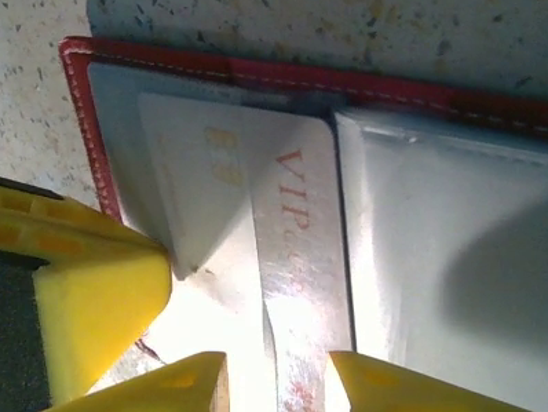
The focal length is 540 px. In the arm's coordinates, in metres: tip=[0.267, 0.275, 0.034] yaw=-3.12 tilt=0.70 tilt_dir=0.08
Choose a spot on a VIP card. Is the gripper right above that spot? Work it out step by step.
VIP card: at (302, 214)
Where the gripper would land: (342, 314)
Error right in the picture ≈ -0.011 m
Error up in the picture ≈ 0.020 m
Picture right, in the arm's axes = (cos(yaw), sin(yaw)) = (cos(-3.12), sin(-3.12)) = (-1.000, -0.022)
Picture up, in the arm's axes = (-sin(yaw), cos(yaw)) = (0.022, -1.000)
Move = error right × picture right + error up × picture up = -0.011 × (-1.000, -0.022) + 0.020 × (0.022, -1.000) = (0.011, -0.020) m
New position = tip + move = (0.267, 0.275) + (0.011, -0.020) = (0.278, 0.255) m
Length of the move = √(0.011² + (-0.020)²) = 0.023 m
Lined up (within 0.02 m)? 0.023 ≥ 0.02, so no
